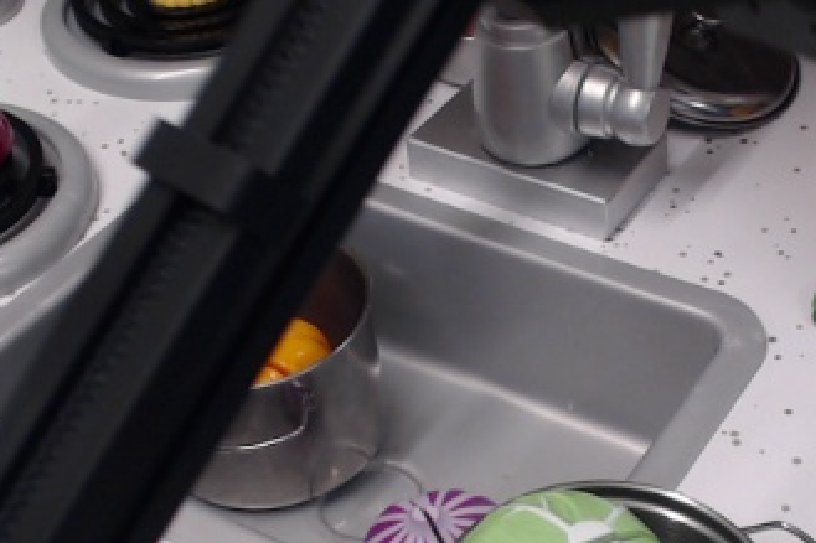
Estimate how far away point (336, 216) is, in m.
0.212
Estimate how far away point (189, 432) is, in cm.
20.8
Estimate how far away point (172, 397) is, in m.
0.203
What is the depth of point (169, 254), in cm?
20.1
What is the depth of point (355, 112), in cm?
20.6
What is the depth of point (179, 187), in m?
0.204
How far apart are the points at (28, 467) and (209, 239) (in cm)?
3.9
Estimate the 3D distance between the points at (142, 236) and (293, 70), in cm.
3.0
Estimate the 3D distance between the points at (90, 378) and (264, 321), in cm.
2.5
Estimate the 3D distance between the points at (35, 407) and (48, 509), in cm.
1.5
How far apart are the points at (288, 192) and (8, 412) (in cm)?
4.9
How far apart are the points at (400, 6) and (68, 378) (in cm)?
6.7
